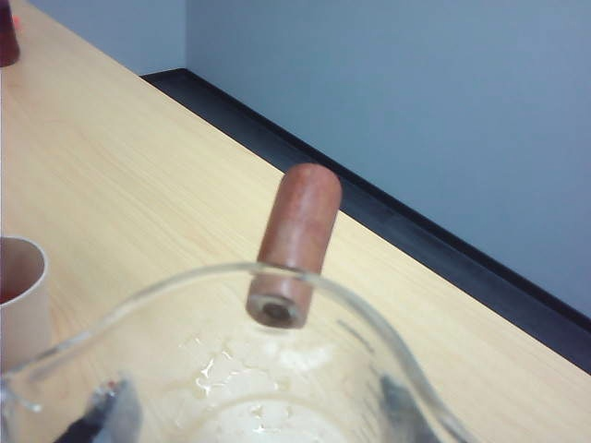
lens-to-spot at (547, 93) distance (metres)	1.27
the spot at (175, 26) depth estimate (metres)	2.25
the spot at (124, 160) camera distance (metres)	0.58
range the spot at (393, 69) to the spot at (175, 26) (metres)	1.32
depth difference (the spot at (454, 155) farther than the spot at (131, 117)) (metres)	0.89
